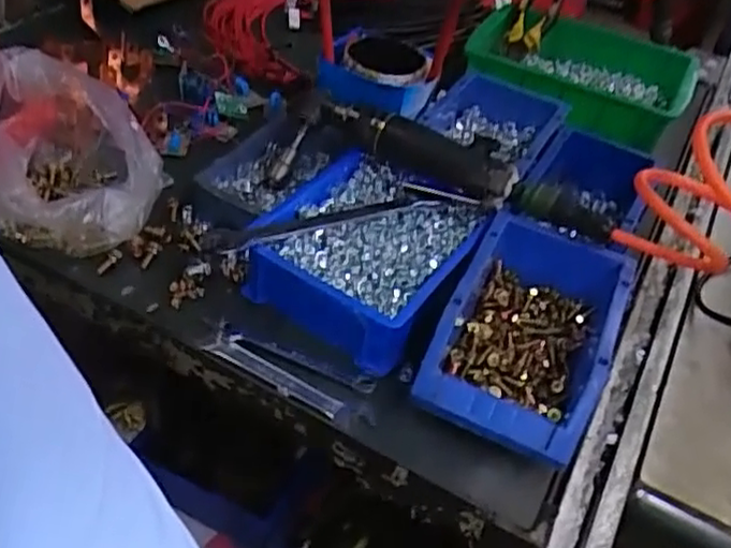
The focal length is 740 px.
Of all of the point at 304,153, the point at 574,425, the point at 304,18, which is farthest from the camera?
the point at 304,18

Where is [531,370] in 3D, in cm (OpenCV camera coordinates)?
(12.3, 7.2, 55.9)

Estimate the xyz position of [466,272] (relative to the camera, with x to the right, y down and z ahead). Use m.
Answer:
(0.072, -0.001, 0.536)

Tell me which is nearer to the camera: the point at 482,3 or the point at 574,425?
the point at 574,425

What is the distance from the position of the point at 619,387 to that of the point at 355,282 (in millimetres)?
227

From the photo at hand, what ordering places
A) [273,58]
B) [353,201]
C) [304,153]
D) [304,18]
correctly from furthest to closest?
[304,18] → [273,58] → [304,153] → [353,201]

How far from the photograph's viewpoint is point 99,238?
579mm

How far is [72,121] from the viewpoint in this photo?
0.668 m

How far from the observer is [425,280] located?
1.864 feet

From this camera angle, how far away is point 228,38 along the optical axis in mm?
822

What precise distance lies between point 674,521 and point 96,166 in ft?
1.875

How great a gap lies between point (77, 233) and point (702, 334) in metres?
0.529

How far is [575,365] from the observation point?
556mm

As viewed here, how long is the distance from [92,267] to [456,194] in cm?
30.6

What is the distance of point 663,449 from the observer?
0.572 meters

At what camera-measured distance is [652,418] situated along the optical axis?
591mm

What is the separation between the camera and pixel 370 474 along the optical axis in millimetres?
507

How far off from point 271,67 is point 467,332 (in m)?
0.406

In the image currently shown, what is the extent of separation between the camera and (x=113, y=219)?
1.822 feet

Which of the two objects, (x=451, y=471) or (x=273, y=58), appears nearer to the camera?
(x=451, y=471)

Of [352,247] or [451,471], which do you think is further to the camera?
[352,247]

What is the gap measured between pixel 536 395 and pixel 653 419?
0.366ft

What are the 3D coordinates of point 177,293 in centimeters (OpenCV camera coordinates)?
(-15.1, 1.6, 58.4)
